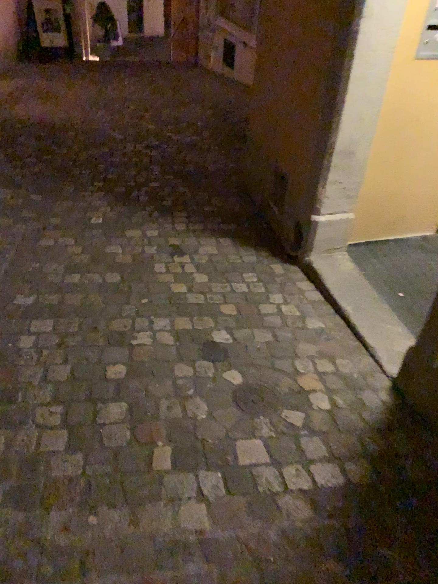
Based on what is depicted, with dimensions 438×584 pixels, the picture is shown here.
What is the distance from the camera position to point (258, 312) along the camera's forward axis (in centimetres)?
226

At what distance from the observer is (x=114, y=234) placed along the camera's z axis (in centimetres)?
286

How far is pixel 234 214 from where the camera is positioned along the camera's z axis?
10.7 ft

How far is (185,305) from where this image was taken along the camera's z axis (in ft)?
7.43

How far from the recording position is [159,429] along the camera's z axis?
63.6 inches

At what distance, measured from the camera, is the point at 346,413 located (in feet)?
5.74

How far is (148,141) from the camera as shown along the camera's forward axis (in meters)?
4.57

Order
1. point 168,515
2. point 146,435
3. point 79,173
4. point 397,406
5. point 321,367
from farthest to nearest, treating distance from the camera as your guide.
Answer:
point 79,173, point 321,367, point 397,406, point 146,435, point 168,515

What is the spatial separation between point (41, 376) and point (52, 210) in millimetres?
1648

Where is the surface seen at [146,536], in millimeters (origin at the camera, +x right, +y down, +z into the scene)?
(-191, 662, 1284)

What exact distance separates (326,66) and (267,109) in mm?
830

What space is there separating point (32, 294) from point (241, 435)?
4.06ft

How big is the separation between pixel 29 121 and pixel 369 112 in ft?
12.6

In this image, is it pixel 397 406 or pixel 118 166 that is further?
pixel 118 166

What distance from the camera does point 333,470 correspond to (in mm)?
1523

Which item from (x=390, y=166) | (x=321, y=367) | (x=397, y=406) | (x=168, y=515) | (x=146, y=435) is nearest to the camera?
(x=168, y=515)

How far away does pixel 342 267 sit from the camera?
2.51 m

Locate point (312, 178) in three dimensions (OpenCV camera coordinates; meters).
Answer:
(0.48, -0.55, 2.47)

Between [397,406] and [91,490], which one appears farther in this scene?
[397,406]

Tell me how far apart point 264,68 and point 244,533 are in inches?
105

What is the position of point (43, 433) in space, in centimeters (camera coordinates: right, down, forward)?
(-56, 47, 155)

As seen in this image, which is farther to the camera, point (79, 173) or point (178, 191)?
point (79, 173)

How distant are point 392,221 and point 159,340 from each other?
1538mm
